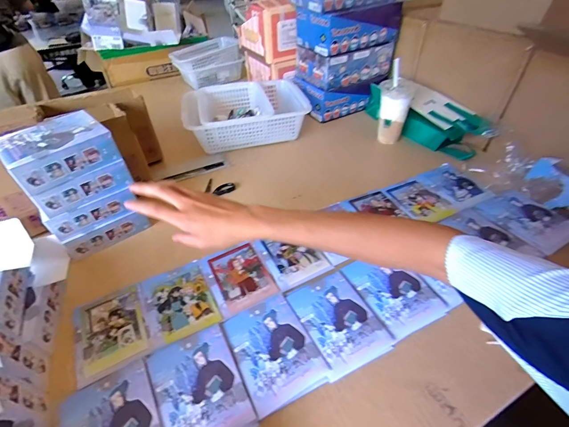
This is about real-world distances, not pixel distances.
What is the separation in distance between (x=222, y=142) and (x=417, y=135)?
1.716 feet

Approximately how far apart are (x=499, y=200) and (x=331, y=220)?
0.45 metres

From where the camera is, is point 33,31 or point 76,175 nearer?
point 76,175

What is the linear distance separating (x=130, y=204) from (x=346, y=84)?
0.70m

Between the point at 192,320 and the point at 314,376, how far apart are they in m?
0.21

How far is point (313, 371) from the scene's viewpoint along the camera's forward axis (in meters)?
0.41

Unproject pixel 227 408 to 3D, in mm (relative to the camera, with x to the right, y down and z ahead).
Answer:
(-73, 250, 380)

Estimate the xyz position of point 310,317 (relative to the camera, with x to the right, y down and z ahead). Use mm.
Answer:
(40, 162, 463)

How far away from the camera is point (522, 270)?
27.5 centimetres

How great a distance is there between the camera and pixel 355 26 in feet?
2.50

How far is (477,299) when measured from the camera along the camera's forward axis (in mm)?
301

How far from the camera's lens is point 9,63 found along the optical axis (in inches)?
56.12

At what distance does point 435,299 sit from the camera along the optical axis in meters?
0.47

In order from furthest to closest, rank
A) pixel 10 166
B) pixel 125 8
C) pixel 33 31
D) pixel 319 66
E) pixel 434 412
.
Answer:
pixel 33 31
pixel 125 8
pixel 319 66
pixel 10 166
pixel 434 412

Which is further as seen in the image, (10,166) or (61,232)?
(61,232)

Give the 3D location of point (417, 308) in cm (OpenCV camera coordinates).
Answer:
(20.7, 14.7, 46.2)

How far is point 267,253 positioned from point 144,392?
286mm

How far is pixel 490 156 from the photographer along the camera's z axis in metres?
0.75

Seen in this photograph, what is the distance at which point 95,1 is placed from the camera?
979 mm

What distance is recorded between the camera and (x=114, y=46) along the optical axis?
3.678 feet

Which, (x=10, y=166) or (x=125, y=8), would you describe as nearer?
(x=10, y=166)

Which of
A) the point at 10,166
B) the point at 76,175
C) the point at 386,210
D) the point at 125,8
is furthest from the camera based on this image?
the point at 125,8

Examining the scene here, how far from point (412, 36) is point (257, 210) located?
724 mm
